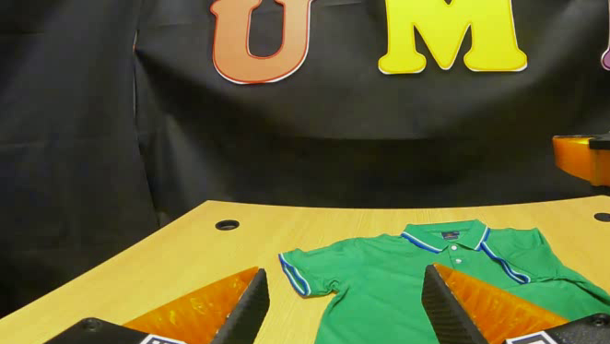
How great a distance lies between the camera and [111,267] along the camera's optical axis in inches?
16.64

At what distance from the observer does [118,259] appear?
452 mm

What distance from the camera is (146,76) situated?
0.758 m

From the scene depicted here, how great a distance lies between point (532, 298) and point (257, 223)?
53.9 centimetres

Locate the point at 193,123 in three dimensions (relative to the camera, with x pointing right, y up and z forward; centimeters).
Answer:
(-32.9, 15.4, 80.6)

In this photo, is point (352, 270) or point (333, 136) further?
point (333, 136)

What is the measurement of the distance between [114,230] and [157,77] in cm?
53.0

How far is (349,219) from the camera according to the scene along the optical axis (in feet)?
2.053

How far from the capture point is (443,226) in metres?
0.510

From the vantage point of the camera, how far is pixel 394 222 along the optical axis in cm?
58.6

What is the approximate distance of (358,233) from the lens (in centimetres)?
55.5

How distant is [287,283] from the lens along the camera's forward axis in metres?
0.411

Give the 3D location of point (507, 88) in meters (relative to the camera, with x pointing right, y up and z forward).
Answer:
(0.430, 0.194, 0.499)

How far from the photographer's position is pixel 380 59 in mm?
602

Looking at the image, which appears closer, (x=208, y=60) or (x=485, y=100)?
(x=485, y=100)

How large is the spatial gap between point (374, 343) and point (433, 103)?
0.536m

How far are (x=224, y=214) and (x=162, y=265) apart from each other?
0.248 metres

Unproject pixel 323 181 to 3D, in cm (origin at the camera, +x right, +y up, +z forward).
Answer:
(4.7, -2.7, 74.7)

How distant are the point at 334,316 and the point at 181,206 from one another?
2.297ft

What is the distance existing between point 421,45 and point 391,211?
430 millimetres

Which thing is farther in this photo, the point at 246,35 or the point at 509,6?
the point at 246,35

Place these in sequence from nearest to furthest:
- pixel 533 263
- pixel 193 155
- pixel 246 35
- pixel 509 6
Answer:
pixel 533 263
pixel 509 6
pixel 246 35
pixel 193 155

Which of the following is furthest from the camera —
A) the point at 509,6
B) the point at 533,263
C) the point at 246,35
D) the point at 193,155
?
the point at 193,155
